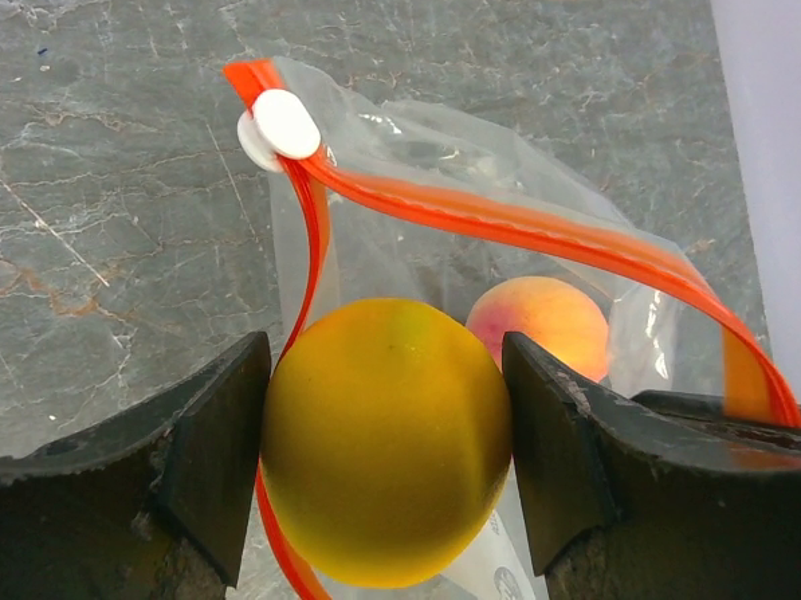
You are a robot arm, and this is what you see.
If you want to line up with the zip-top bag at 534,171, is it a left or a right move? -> It's right for the zip-top bag at 534,171.
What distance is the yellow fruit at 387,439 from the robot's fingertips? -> I estimate 4.1 centimetres.
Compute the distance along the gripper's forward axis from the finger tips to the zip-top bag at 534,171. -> 22.3 centimetres more.
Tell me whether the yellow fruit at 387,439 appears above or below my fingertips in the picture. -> The yellow fruit at 387,439 appears below the fingertips in the picture.
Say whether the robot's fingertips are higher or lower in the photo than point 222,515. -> In the photo, the robot's fingertips appear higher than point 222,515.
